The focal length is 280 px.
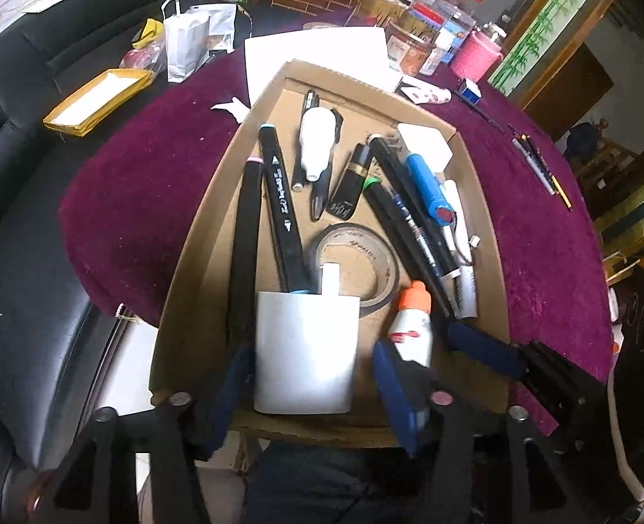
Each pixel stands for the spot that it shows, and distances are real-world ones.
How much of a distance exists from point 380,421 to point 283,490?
188 millimetres

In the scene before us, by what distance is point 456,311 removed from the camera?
18.9cm

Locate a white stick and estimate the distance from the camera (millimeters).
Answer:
(331, 280), 125 millimeters

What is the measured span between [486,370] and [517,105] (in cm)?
153.5

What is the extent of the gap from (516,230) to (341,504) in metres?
0.380

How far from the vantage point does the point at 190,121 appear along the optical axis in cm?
20.1

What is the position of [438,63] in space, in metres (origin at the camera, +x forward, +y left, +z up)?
(0.392, -0.225, 0.379)

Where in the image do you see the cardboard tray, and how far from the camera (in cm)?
(199, 266), 13.6 cm

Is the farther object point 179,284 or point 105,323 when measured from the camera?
point 105,323

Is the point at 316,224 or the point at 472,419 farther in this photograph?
the point at 316,224

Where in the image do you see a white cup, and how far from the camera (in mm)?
(306,353), 110 mm

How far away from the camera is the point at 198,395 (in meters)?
0.074

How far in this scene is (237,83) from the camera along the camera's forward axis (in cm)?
24.0

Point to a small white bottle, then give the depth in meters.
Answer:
(317, 142), 0.187 meters

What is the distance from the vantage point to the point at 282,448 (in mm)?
265

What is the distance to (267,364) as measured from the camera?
4.25 inches

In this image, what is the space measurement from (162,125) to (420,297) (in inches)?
9.70

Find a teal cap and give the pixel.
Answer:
[279, 207]

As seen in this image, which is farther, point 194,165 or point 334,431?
point 194,165

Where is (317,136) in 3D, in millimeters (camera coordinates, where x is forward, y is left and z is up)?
(187, 3, 92)

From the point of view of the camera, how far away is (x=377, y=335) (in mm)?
165

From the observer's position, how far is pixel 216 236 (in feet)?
0.509
